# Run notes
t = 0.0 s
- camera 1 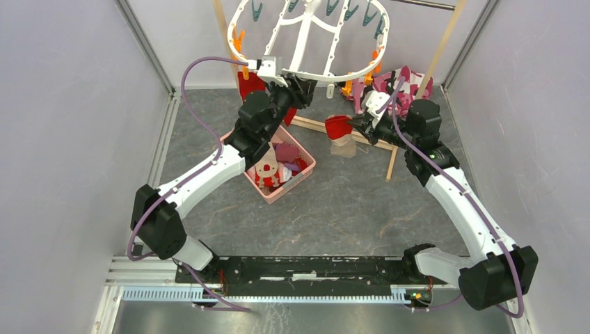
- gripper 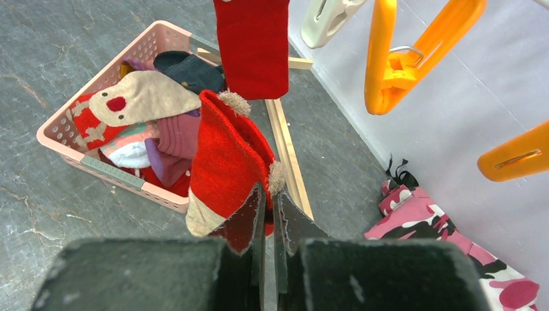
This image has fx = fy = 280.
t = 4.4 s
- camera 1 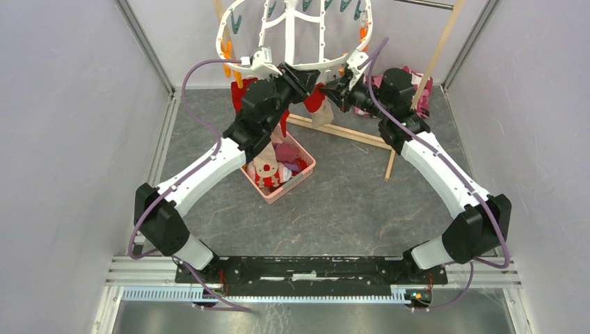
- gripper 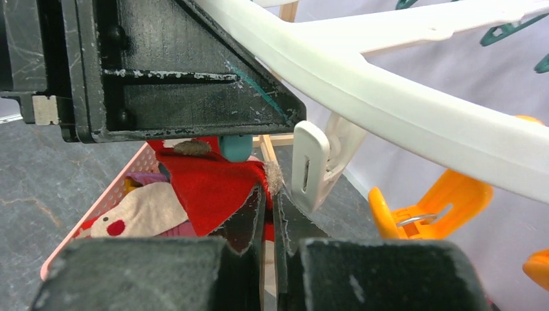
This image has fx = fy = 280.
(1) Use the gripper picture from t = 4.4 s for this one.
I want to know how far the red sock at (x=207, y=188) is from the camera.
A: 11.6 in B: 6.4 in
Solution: B: 6.4 in
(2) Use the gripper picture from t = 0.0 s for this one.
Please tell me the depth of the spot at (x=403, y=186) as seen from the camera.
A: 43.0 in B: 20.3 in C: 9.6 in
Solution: B: 20.3 in
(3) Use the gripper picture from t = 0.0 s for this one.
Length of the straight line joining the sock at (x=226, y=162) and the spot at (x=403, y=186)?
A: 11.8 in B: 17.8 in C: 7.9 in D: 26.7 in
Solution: B: 17.8 in
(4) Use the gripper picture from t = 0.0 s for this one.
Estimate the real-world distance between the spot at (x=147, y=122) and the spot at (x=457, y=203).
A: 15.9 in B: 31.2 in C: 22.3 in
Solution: C: 22.3 in
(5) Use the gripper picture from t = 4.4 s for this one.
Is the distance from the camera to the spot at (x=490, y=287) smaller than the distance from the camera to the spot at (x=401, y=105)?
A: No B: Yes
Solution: A: No
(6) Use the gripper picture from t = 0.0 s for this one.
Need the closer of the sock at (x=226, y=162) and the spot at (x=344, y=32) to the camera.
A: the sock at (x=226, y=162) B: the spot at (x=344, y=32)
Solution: A: the sock at (x=226, y=162)
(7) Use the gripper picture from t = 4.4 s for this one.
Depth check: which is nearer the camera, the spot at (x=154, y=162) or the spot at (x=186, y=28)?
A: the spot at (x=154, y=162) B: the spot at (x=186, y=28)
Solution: B: the spot at (x=186, y=28)
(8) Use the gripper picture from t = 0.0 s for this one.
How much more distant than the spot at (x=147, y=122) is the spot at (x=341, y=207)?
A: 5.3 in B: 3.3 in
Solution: A: 5.3 in
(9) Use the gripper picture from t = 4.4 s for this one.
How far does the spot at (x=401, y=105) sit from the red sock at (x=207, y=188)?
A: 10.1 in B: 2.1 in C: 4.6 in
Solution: C: 4.6 in
